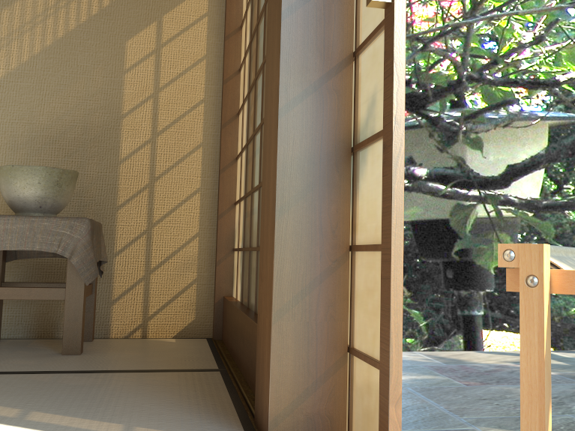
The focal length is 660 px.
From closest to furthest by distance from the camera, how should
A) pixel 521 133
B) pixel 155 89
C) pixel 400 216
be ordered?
pixel 400 216, pixel 155 89, pixel 521 133

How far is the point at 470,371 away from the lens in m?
3.33

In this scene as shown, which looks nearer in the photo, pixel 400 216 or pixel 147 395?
pixel 400 216

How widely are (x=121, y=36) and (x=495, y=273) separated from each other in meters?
5.33

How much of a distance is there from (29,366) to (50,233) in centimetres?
58

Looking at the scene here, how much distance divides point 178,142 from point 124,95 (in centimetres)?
39

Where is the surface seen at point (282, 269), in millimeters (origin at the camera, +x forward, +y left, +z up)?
(1616, 12, -130)

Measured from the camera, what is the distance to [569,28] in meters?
7.19

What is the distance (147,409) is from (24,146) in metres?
2.10

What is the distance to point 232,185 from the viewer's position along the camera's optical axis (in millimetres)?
3654

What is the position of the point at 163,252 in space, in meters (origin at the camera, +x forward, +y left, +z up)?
(3.65, 0.67, -0.20)

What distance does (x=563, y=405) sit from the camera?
8.45ft

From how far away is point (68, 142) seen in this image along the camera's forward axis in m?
3.59

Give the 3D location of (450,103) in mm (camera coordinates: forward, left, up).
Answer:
(7933, -1980, 1362)

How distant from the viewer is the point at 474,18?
25.7ft

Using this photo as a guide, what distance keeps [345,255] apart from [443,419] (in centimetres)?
101

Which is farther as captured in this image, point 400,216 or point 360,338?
point 360,338

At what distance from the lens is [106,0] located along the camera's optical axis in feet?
12.0

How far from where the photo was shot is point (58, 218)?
293 centimetres

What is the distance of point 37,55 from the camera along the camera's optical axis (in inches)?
141

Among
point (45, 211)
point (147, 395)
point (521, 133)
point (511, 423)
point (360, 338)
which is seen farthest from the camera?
point (521, 133)

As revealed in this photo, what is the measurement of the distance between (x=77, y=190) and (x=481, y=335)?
541 cm
